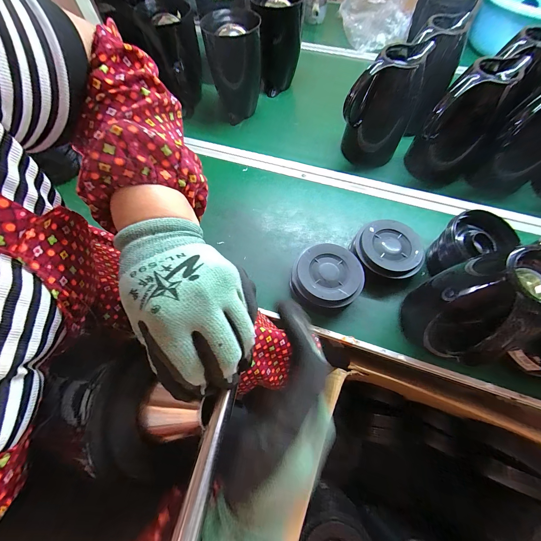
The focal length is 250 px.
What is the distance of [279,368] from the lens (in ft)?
1.162

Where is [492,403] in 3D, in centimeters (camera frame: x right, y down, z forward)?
(36.1, 21.6, 40.4)

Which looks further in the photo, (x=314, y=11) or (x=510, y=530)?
(x=314, y=11)

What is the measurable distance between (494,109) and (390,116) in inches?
7.17

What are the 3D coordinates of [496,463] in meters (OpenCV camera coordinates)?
(0.367, 0.315, 0.406)

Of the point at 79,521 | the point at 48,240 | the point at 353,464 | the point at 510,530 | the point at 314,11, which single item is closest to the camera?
the point at 48,240

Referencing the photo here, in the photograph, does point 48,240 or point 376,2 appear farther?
point 376,2

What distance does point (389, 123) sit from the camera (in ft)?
1.863

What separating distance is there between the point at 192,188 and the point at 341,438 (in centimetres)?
61.0

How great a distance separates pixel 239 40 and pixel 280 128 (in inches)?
7.95

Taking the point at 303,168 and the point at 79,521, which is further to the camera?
the point at 303,168

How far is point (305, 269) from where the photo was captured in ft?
1.431

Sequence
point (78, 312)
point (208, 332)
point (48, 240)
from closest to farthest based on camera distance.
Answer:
1. point (208, 332)
2. point (48, 240)
3. point (78, 312)

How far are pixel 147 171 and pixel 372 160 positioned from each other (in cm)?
55.6

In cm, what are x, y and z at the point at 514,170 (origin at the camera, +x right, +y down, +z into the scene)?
(52.0, -21.2, 53.1)

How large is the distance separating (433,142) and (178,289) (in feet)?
2.008

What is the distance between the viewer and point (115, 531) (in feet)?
0.930

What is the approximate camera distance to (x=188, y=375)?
0.162 meters

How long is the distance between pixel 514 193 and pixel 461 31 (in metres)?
0.353

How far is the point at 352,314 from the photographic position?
1.480 feet

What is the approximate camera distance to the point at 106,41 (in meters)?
0.209

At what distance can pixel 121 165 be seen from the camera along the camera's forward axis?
192 millimetres

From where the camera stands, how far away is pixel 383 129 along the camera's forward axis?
22.61 inches
